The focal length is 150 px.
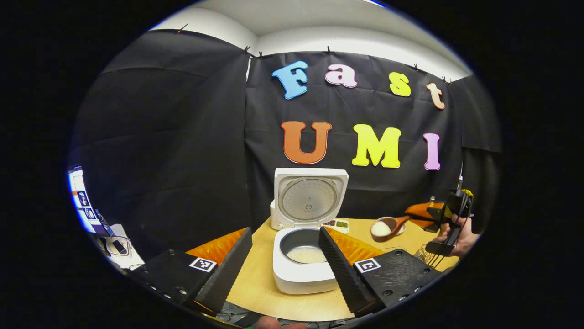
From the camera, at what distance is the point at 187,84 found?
47.8 centimetres

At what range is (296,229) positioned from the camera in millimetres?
467

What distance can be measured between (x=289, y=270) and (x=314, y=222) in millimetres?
250

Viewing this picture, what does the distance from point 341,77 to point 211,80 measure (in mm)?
813

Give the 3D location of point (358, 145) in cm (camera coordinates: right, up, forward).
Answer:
(40.4, 15.1, 81.1)

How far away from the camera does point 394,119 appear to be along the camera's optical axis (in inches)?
27.83

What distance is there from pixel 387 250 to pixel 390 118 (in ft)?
2.747

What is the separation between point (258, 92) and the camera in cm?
85.5

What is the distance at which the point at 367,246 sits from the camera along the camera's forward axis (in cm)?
9.1

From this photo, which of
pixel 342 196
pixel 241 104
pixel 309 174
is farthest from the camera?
pixel 241 104

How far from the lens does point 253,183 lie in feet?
3.122

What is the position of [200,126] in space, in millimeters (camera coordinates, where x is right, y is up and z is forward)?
(-474, 237, 614)

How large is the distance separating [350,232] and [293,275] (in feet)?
1.616

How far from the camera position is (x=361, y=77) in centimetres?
71.4

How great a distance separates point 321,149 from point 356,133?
247 mm

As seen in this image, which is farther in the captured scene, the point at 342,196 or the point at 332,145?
the point at 332,145

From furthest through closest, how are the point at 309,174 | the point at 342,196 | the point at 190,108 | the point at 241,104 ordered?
the point at 241,104
the point at 190,108
the point at 342,196
the point at 309,174

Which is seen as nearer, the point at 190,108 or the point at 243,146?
the point at 190,108

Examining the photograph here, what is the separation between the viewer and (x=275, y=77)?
0.842 meters

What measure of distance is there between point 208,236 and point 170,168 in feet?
1.605

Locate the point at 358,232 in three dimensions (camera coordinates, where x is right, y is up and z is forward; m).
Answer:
(0.332, -0.374, 0.605)

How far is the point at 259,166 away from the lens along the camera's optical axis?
0.930 meters

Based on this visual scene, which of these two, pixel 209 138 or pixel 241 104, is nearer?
pixel 209 138
